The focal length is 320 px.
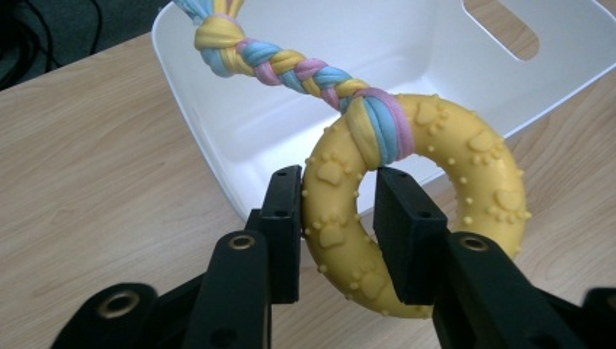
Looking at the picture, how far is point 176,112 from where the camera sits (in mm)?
342

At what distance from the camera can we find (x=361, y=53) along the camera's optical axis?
34.4 centimetres

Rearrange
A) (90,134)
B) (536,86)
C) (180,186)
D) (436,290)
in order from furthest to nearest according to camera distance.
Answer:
(90,134) > (180,186) > (536,86) > (436,290)

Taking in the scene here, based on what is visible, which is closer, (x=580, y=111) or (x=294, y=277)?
(x=294, y=277)

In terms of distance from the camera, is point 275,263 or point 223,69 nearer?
point 275,263

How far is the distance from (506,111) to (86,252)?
15.83 inches

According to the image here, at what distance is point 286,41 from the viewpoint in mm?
281

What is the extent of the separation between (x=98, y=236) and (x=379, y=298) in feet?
0.974

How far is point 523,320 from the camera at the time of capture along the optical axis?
0.049 meters

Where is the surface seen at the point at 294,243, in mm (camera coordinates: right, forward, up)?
(-3, 75, -16)

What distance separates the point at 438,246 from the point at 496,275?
15mm

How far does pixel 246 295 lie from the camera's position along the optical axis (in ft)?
0.179

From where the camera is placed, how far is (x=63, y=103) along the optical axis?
1.136 feet

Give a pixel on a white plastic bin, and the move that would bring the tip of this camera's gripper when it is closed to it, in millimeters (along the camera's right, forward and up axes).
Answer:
[407,51], offset (102, 240, 146)

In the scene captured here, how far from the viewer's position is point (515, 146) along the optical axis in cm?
32.7

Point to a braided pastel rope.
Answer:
(291,69)

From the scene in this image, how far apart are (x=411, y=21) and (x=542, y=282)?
10.90 inches

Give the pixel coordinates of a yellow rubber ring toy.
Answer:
[474,181]

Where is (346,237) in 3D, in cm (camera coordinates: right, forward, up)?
(1.0, 8.4, -1.7)

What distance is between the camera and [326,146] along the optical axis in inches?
3.49
